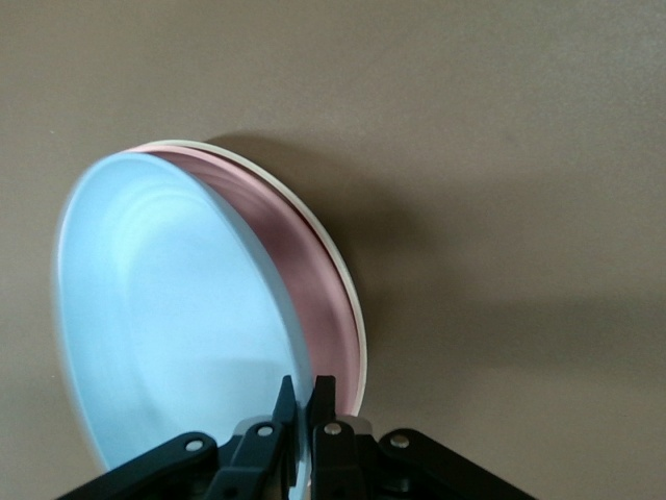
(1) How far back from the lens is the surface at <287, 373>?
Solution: Estimated at 20.0 cm.
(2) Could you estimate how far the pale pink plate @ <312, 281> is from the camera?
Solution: Looks like 18.3 cm.
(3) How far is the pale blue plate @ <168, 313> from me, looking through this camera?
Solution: I'd estimate 23.3 cm.
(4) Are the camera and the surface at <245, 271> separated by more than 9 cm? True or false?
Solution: True
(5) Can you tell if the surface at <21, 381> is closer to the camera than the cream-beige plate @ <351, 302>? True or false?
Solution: False
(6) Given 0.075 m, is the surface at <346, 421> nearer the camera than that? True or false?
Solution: False
